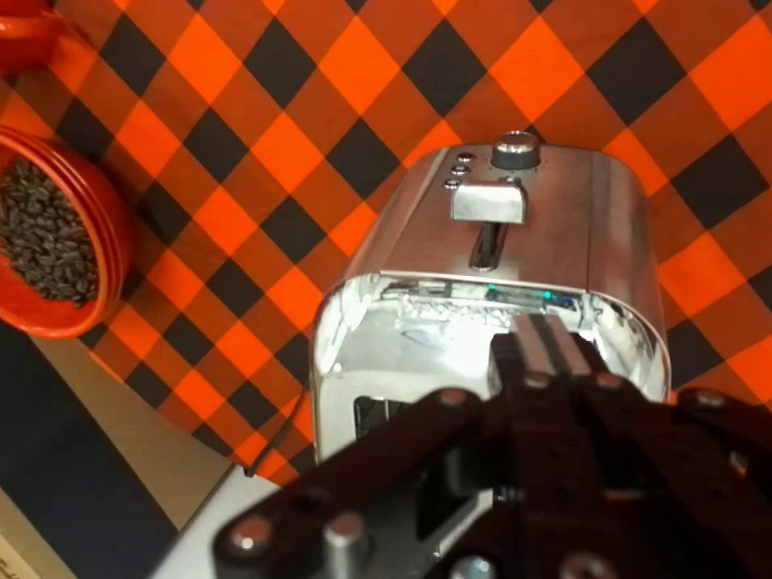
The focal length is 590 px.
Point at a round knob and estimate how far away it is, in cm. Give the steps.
Position in the image: (516, 147)
Endpoints: (492, 150), (539, 150)
Apparent size = 539 − 492 = 47 px
Physical size ≈ 2.4 cm
Depth = focal length × physical size / apparent size = 590 × 2.4 / 47 = 30.1 cm
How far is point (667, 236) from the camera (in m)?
0.360
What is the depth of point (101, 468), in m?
0.867
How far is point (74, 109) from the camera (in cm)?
44.3
